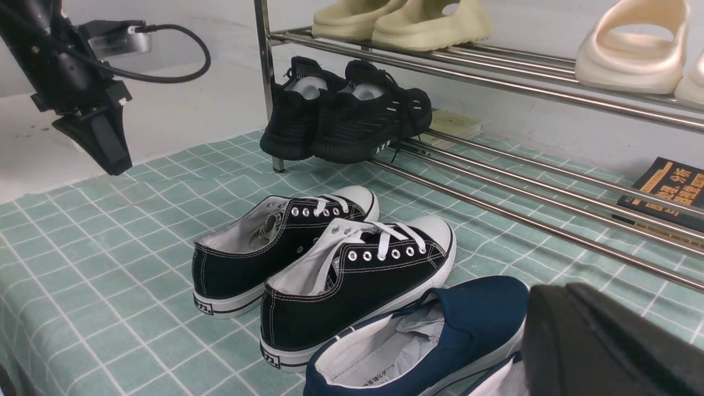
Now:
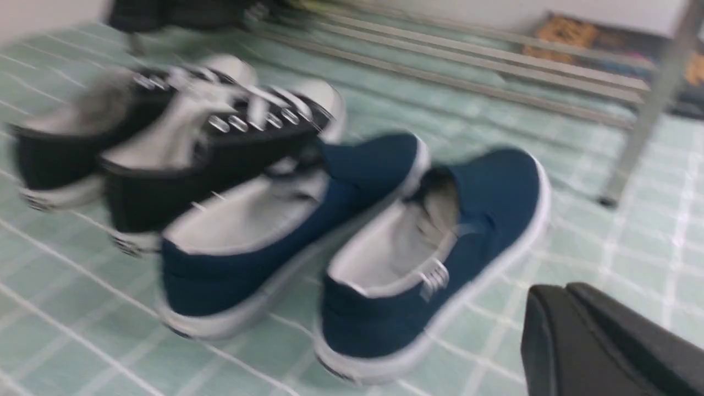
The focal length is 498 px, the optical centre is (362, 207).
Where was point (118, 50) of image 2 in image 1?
[266, 166]
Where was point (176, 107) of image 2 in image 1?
[320, 238]
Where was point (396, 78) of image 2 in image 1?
[505, 214]
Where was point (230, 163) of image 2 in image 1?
[358, 292]
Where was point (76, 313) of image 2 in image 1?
out of view
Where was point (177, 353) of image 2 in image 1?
out of view
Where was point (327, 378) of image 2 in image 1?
out of view
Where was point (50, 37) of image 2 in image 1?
[213, 149]
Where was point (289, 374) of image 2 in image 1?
out of view
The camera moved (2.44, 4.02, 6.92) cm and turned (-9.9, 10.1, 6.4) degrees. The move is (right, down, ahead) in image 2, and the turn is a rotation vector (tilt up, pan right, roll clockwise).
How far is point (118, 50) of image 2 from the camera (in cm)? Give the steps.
Same point in image 1: (266, 166)
Lens distortion: small
Corrected for the turn = (266, 166) rotated by (9.9, -10.1, -6.4) degrees = (157, 90)
Shift in y = 90 - 50 = 40 px
Pixels from centre = 90 - 207 = -117 px
Depth = (focal length * move down - pixels from centre * move ahead) / shift = (498 * 4.02 - (-117) * 6.92) / 40 = (2001.96 - (-809.64)) / 40 = 2811.6 / 40 = 70.3 cm
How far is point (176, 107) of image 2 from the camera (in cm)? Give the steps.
Same point in image 1: (320, 238)
Lens distortion: small
Corrected for the turn = (320, 238) rotated by (9.9, -10.1, -6.4) degrees = (228, 161)
Shift in y = 161 - 107 = 54 px
Pixels from centre = 161 - 207 = -46 px
Depth = (focal length * move down - pixels from centre * move ahead) / shift = (498 * 4.02 - (-46) * 6.92) / 54 = (2001.96 - (-318.32)) / 54 = 2320.28 / 54 = 43.0 cm
